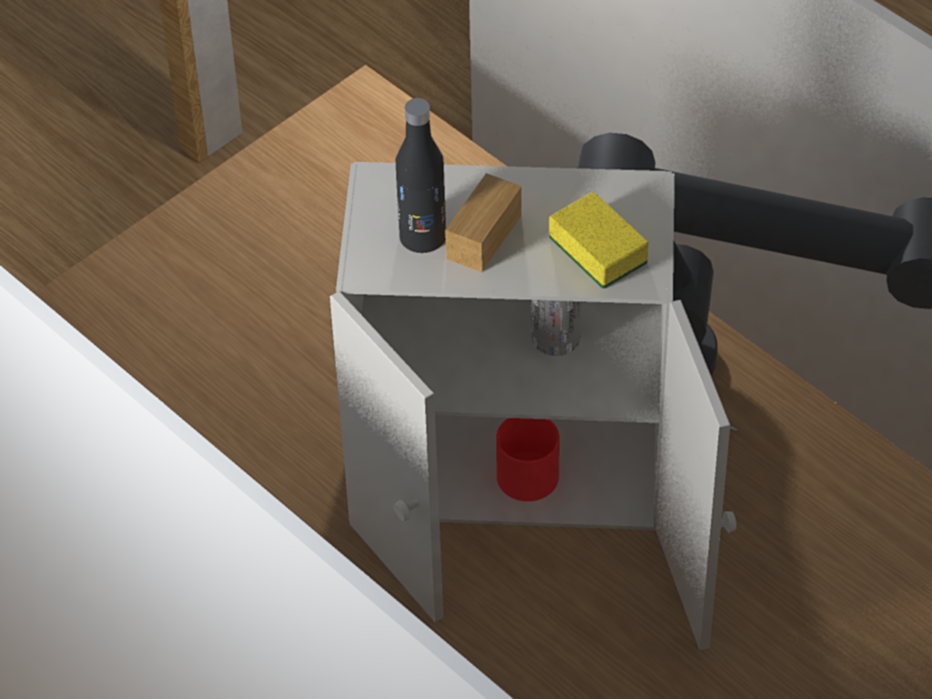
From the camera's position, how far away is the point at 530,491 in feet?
12.35

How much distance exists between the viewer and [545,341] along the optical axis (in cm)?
361.6

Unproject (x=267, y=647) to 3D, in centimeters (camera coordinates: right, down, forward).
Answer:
(-24.3, 36.4, 333.0)

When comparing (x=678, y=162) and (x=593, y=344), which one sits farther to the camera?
(x=678, y=162)

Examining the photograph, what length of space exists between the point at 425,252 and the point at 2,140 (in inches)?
78.02

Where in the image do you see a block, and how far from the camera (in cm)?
(483, 222), 339.8 cm

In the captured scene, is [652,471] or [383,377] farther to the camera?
[652,471]

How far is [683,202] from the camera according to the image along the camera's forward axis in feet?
12.02

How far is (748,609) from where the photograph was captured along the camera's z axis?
12.037 ft

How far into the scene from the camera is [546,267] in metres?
3.42

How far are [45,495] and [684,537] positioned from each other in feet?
2.79

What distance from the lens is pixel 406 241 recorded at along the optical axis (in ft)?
11.27

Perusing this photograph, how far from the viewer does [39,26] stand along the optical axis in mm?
5414

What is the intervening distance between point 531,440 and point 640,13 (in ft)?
2.42

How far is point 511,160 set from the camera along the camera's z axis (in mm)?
4677

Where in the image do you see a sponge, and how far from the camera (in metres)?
[598, 239], 3.396 metres

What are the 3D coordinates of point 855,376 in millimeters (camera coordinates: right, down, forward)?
(609, 42, 4273)

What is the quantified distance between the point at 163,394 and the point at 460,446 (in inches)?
17.38

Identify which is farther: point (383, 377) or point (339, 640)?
point (383, 377)
